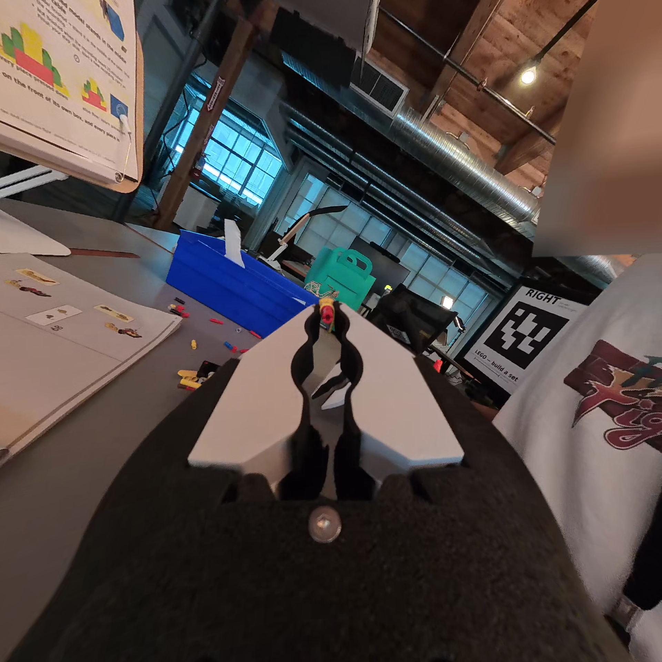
point x=65, y=92 or point x=402, y=143 nearer camera: point x=65, y=92
farthest of point x=560, y=423 and point x=581, y=298: point x=581, y=298
farther one between point x=379, y=23 and point x=210, y=131: point x=210, y=131
